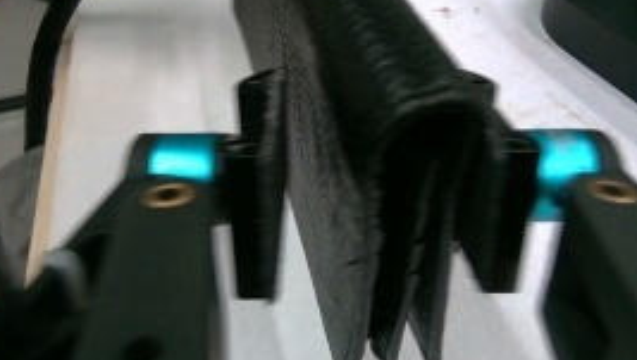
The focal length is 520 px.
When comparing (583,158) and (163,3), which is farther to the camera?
(163,3)

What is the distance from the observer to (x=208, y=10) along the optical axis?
39.0 cm

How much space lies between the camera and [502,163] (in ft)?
0.276

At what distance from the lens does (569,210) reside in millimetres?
75

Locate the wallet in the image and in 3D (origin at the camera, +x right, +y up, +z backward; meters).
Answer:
(337,34), at (0.003, 0.026, -0.090)

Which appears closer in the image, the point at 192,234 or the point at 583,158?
the point at 192,234

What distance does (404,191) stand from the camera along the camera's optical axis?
0.087 metres

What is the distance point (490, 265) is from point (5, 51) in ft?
6.683

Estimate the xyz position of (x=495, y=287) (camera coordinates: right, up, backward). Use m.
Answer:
(0.032, -0.019, -0.095)

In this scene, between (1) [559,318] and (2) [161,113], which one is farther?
(2) [161,113]

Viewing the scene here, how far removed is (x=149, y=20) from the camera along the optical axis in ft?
1.274

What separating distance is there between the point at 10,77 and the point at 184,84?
158.4 cm

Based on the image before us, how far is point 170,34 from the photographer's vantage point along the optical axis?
0.368 meters

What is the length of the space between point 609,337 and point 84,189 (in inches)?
9.63

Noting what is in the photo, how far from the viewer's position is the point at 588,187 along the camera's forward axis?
76 mm

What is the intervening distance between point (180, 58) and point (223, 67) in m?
0.035

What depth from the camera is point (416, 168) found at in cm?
8.3

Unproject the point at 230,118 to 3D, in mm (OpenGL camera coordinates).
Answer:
(-49, 35, -285)
